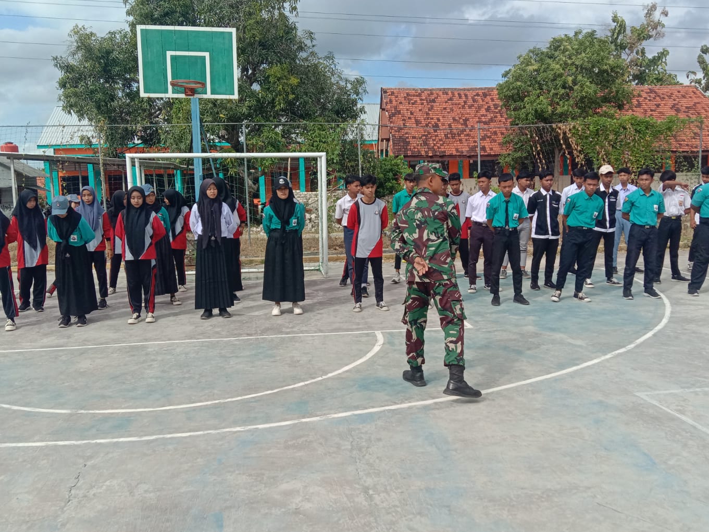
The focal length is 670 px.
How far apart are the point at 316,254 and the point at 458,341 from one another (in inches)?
430

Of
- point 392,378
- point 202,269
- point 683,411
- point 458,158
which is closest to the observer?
point 683,411

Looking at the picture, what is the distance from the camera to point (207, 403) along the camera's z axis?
573 centimetres

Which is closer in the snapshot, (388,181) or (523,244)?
(523,244)

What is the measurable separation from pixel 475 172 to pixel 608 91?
19.7 feet

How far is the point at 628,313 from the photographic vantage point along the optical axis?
29.4 feet

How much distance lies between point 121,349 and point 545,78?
20171 millimetres

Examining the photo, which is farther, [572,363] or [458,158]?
[458,158]

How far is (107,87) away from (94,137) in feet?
7.12

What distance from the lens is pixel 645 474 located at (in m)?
4.09

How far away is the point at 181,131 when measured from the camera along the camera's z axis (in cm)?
1931

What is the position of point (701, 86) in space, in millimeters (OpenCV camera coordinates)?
(21464, -11114, 41775)

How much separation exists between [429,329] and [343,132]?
35.5 feet

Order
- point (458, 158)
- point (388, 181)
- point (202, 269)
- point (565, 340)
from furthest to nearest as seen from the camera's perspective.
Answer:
1. point (458, 158)
2. point (388, 181)
3. point (202, 269)
4. point (565, 340)

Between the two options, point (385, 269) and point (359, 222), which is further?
point (385, 269)

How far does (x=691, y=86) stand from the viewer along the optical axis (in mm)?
30732

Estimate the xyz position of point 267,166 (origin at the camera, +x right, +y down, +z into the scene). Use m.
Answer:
(-2.35, -2.67, 18.29)

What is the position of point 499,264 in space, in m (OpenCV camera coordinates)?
(2.10, -0.02, 9.75)

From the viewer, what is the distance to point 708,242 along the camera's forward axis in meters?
10.0

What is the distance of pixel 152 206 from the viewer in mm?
10033

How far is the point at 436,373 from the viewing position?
637 cm

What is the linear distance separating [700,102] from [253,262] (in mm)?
23791

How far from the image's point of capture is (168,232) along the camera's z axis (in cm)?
1086
